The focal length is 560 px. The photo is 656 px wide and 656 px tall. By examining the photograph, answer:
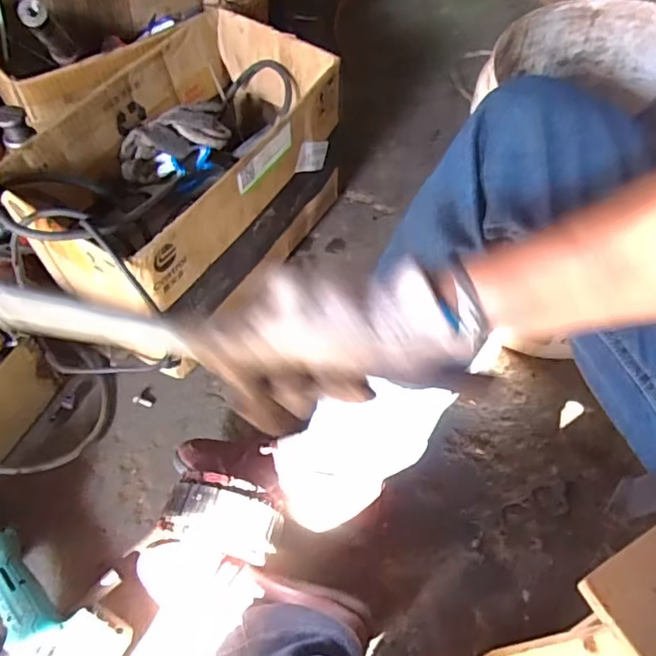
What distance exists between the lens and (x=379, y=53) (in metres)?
1.051

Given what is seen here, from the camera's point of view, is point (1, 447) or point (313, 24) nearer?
point (1, 447)

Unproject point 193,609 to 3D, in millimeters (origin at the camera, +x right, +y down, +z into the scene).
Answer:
(-126, 263, 523)

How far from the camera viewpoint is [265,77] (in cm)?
76.4

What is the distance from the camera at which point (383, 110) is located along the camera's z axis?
989 millimetres

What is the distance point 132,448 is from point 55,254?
0.805ft

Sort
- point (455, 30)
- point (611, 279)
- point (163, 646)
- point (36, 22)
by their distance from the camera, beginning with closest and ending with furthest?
1. point (611, 279)
2. point (163, 646)
3. point (36, 22)
4. point (455, 30)

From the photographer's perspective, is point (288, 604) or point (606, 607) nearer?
point (606, 607)

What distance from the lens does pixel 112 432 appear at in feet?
2.266

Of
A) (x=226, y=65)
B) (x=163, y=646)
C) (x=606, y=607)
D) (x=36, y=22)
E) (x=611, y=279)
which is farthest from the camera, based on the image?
(x=226, y=65)

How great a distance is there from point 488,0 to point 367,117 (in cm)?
48.6

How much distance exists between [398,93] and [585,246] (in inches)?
32.49

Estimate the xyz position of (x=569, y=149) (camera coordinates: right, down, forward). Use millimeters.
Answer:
(179, -132, 410)

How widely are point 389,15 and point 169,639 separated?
1.169 metres

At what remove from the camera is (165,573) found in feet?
1.791

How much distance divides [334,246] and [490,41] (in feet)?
1.972

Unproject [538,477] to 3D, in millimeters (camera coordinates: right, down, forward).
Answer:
(252, 179, 667)

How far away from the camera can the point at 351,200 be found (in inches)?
35.48

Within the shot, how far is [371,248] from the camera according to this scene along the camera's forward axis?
2.830ft

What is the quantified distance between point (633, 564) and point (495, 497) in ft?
0.866

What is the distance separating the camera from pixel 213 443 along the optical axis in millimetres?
634

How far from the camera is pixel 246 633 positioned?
19.07 inches

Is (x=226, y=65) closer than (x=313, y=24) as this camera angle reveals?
Yes
